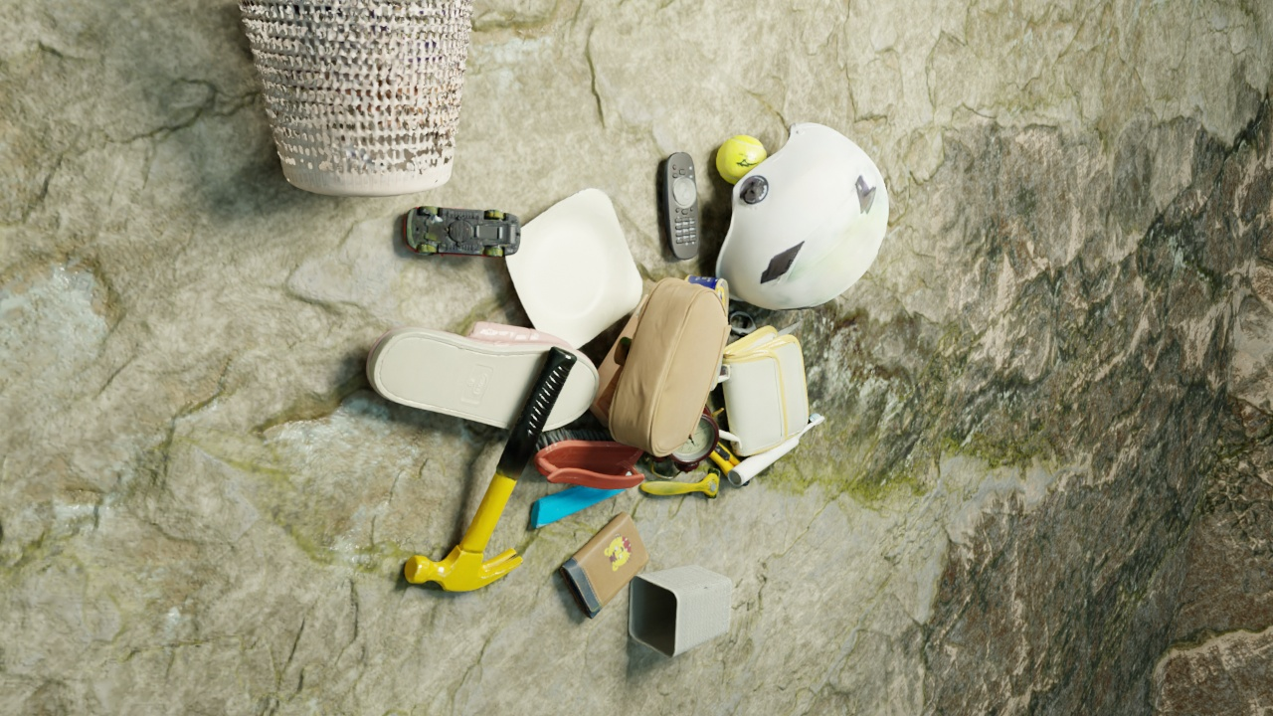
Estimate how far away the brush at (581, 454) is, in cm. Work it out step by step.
Edge pixels: (533, 461), (644, 475)
Actual size across the line of sight ≈ 13.3 cm
Size in the image = √((644 - 533)² + (475 - 461)²) = 112 px
Focal length ≈ 910 px
Distance = focal length × actual size / size in the image = 910 × 13.3 / 112 = 108.1 cm
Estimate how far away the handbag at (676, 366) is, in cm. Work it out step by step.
Edge pixels: (720, 280), (661, 457)
Actual size across the line of sight ≈ 22.0 cm
Size in the image = √((720 - 661)² + (457 - 280)²) = 187 px
Distance = focal length × actual size / size in the image = 910 × 22.0 / 187 = 107.1 cm
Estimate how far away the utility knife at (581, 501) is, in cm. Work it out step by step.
Edge pixels: (530, 528), (622, 488)
Actual size across the line of sight ≈ 12.5 cm
Size in the image = √((622 - 530)² + (528 - 488)²) = 100 px
Distance = focal length × actual size / size in the image = 910 × 12.5 / 100 = 113.8 cm
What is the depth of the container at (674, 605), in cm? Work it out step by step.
Edge pixels: (628, 608), (731, 608)
Actual size across the line of sight ≈ 13.6 cm
Size in the image = 731 - 628 = 103 px
Distance = focal length × actual size / size in the image = 910 × 13.6 / 103 = 120.2 cm
